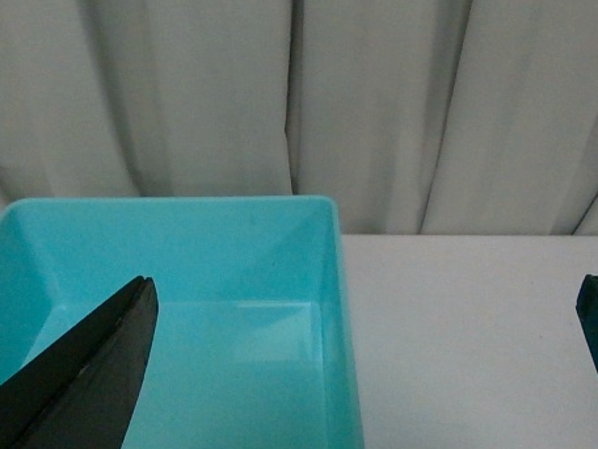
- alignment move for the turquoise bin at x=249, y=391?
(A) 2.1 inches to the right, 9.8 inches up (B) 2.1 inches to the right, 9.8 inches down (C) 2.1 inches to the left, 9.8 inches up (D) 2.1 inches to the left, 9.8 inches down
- (D)
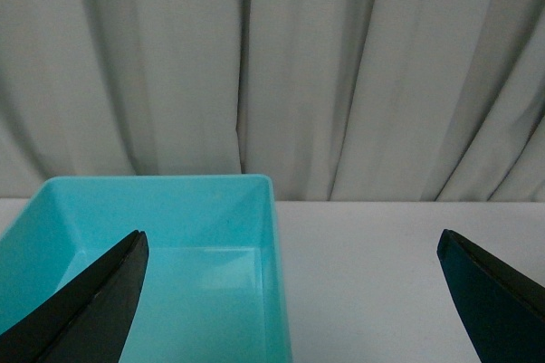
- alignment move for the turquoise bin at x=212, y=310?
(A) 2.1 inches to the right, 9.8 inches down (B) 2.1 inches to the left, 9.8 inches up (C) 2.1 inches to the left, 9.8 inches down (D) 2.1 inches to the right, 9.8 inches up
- (C)
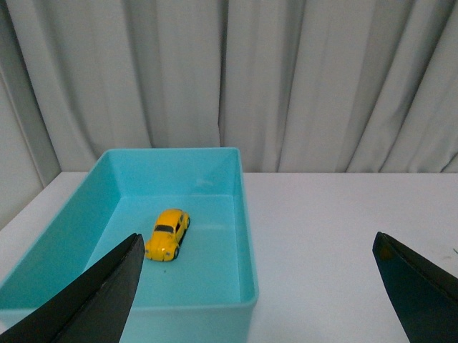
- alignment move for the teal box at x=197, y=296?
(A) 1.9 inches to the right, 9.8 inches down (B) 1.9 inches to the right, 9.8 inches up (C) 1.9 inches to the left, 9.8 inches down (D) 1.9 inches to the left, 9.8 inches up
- (C)
